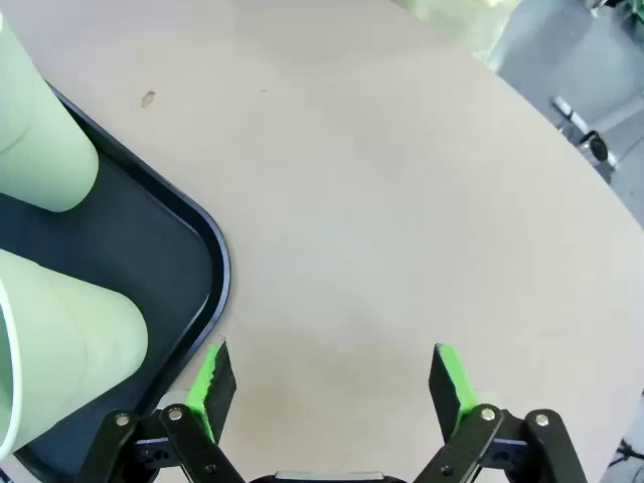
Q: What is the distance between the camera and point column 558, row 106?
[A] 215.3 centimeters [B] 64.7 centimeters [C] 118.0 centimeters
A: C
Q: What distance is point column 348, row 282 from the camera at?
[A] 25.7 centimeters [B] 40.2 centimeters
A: A
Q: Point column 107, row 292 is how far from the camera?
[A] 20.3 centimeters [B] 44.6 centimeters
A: A
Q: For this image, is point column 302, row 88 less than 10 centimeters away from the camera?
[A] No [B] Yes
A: A
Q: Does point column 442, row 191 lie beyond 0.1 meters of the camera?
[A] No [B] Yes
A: B
